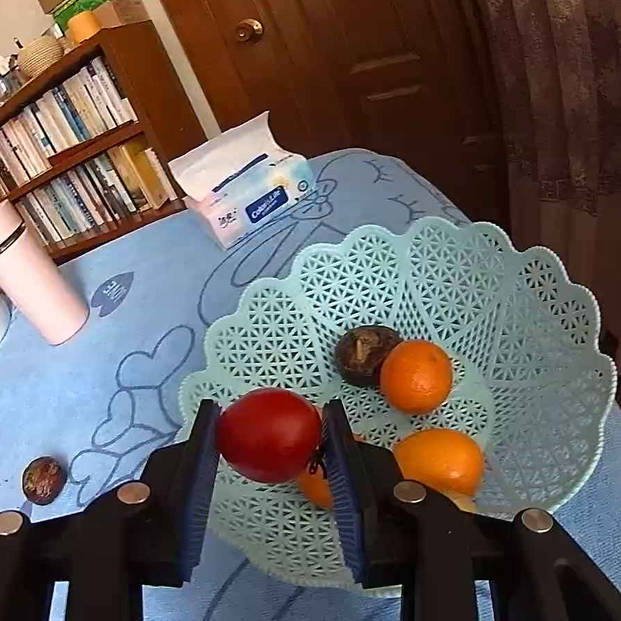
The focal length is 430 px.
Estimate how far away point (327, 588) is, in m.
0.163
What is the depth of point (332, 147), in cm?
111.7
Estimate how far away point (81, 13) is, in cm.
79.3
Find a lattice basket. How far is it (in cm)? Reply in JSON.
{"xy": [534, 383], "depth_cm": 18.1}
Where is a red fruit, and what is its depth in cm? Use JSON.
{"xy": [270, 432], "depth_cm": 10.5}
